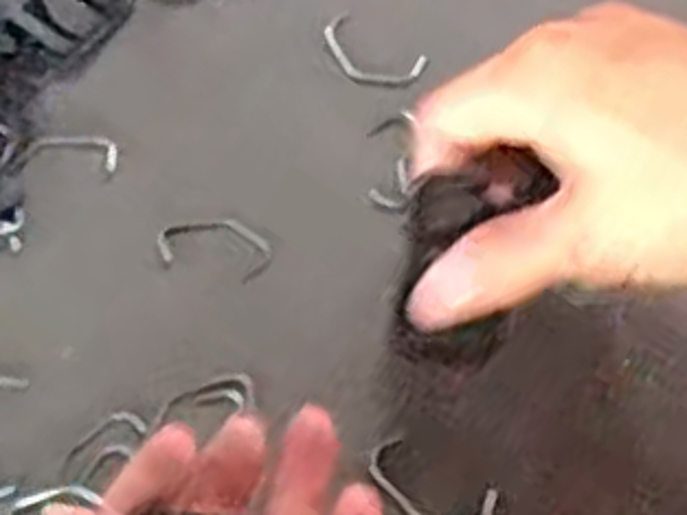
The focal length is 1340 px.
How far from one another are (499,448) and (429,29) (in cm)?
13.9

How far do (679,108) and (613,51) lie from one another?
0.021m

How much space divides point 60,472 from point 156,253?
0.068 metres

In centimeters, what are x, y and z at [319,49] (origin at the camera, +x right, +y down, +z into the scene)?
(-0.7, -6.6, 42.3)

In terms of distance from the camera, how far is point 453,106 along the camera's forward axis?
1.078ft

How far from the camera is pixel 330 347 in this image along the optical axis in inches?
14.93

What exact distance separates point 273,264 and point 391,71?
7.6 centimetres

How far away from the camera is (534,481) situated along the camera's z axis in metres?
0.368

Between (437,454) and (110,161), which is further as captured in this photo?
(110,161)

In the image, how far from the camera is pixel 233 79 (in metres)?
0.420

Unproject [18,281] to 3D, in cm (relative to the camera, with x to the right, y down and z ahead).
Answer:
(-9.3, 0.7, 39.6)

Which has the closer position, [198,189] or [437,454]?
[437,454]

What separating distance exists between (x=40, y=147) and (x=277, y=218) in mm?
75

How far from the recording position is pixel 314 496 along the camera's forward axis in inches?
13.07

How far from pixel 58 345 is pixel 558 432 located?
14.3 centimetres

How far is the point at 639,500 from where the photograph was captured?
0.366m

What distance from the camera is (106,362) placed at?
38.4 cm

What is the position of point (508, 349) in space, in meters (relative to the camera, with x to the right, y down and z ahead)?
(0.046, 0.026, 0.373)

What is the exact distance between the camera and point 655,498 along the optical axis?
14.40 inches

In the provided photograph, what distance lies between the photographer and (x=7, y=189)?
0.407 meters

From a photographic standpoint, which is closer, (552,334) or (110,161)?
(552,334)
